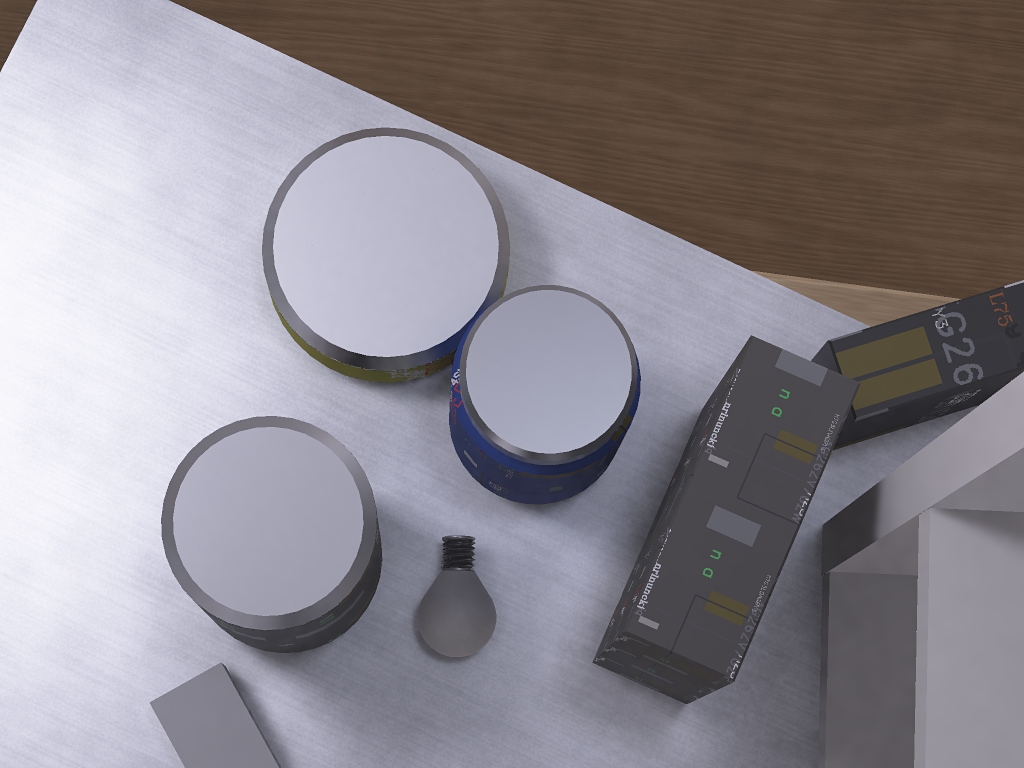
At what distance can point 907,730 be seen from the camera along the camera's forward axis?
38.05 inches

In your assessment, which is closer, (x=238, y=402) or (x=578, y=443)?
(x=578, y=443)

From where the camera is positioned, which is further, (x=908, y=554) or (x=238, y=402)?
(x=238, y=402)

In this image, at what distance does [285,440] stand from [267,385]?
0.420 ft

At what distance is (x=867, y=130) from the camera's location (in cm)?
177.1

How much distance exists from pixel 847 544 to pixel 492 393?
13.3cm

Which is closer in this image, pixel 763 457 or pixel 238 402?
pixel 763 457

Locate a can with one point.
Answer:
[384,253]

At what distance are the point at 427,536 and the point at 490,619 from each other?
0.140 ft

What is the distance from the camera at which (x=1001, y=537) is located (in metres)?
0.78

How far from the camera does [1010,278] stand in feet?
5.77

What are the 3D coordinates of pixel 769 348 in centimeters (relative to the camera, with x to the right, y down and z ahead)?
(7.7, -1.1, 84.7)

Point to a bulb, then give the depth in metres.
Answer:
[457,604], 0.960 metres

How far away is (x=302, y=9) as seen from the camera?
1772mm

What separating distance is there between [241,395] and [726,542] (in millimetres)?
227

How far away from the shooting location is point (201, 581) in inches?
33.98

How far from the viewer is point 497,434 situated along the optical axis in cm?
88.7

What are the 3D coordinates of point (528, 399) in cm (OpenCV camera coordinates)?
(0.5, 0.5, 88.9)

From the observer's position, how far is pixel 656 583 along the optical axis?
83.5 cm
